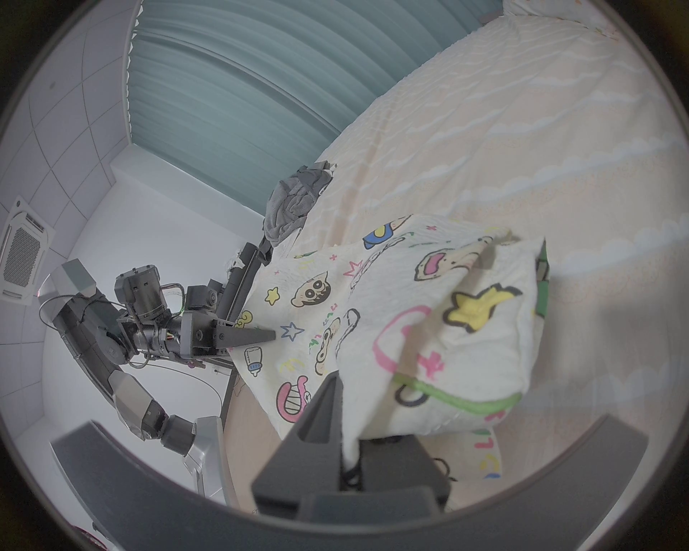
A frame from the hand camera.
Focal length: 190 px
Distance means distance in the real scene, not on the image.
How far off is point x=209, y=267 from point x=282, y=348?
249.2 cm

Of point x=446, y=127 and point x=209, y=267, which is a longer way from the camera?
point x=209, y=267

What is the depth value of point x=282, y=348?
18.7 cm

